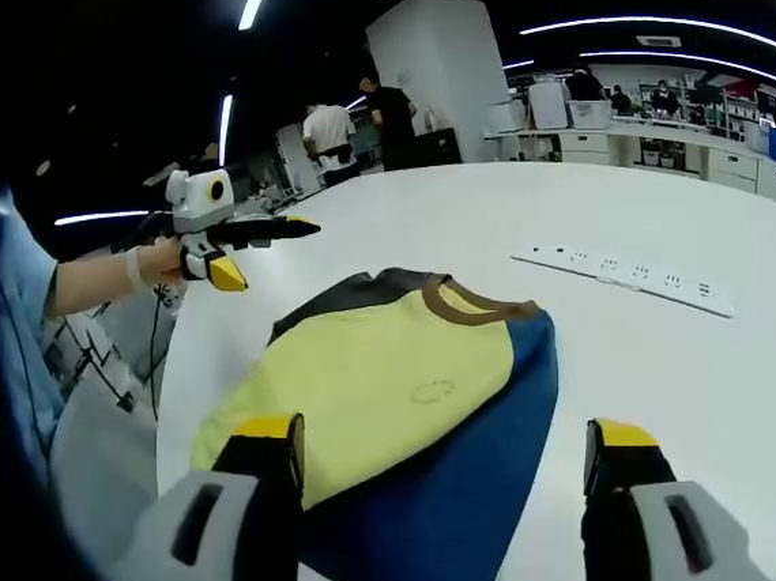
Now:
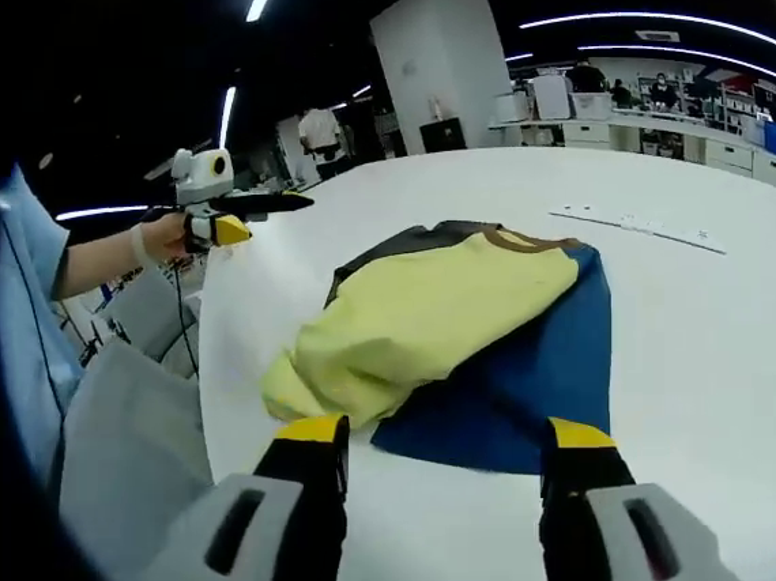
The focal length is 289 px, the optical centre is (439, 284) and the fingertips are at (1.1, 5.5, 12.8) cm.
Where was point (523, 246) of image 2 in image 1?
[463, 314]
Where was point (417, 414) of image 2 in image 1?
[328, 528]
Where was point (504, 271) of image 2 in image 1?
[436, 348]
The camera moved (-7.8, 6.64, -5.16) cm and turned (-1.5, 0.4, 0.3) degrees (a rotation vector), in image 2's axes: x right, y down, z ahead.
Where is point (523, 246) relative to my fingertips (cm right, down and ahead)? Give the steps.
In image 1: (463, 314)
Lens distortion: small
Corrected for the turn = (463, 314) rotated by (1.5, -0.4, -0.3) degrees = (461, 306)
Shift in x = 461 − 523 = -62 px
Pixels from centre = 461 − 439 = 22 px
Depth = (focal length × move right − pixels from centre × move ahead) ÷ shift = (289 × (-7.8) − 22 × (-5.16)) ÷ (-62) = (-2254.2 − (-113.52)) ÷ (-62) = -2140.68 ÷ (-62) = 34.5 cm
Right of the camera ≈ 10.5 cm
Down from the camera ≈ -4.7 cm
From the fingertips = (right, down, depth) − fingertips = (10.5, -4.7, 34.5) − (1.1, 5.5, 12.8) = (9.4, -10.2, 21.7) cm
Is that point where the fingertips would close? no
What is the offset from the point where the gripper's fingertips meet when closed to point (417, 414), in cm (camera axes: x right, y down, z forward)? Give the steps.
In image 1: (328, 528)
Lens distortion: too large to triangulate
Depth by eye ≈ 19.0 cm
Right of the camera ≈ -1.5 cm
Down from the camera ≈ 9.2 cm
From the fingertips = (right, down, depth) − fingertips = (-1.5, 9.2, 19.0) − (1.1, 5.5, 12.8) = (-2.6, 3.7, 6.2) cm
Is that point where the fingertips would close? no
